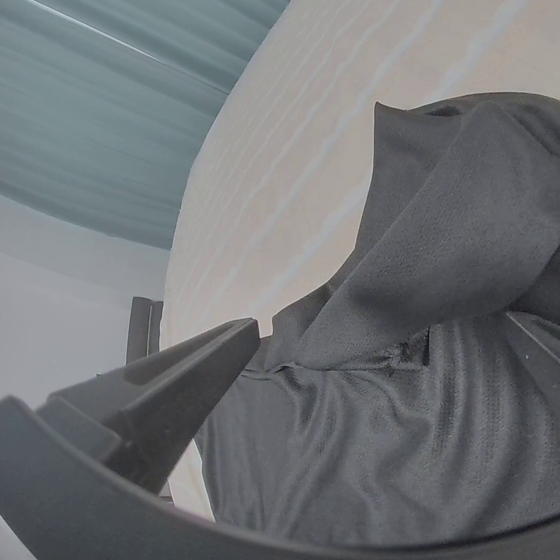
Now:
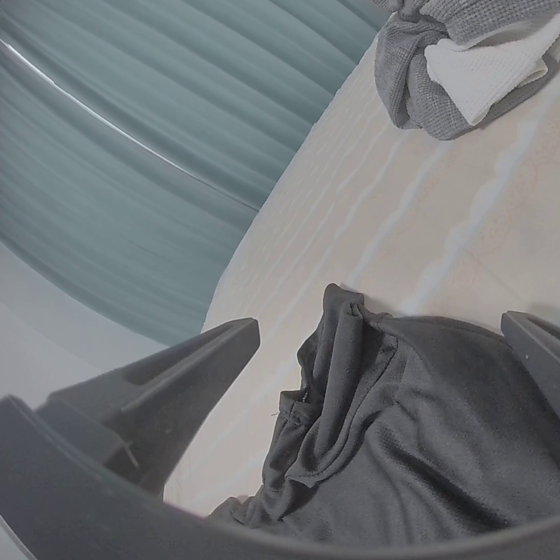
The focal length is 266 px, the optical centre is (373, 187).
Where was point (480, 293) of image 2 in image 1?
[506, 74]
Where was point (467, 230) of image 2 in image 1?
[490, 33]
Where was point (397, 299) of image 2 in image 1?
[420, 95]
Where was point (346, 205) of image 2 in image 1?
[349, 45]
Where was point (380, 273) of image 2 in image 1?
[397, 83]
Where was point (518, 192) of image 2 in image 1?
[538, 4]
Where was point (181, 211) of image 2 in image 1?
[148, 100]
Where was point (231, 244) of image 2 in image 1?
[202, 132]
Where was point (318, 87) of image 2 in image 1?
out of view
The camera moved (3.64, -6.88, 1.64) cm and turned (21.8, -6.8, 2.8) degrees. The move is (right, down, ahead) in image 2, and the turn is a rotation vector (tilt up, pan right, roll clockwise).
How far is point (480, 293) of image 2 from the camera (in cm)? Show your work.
Same point in image 1: (506, 74)
Lens distortion: too large to triangulate
Estimated depth ≈ 12.4 cm
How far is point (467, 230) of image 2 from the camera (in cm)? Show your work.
Same point in image 1: (490, 33)
Lens distortion: too large to triangulate
Estimated depth ≈ 15.3 cm
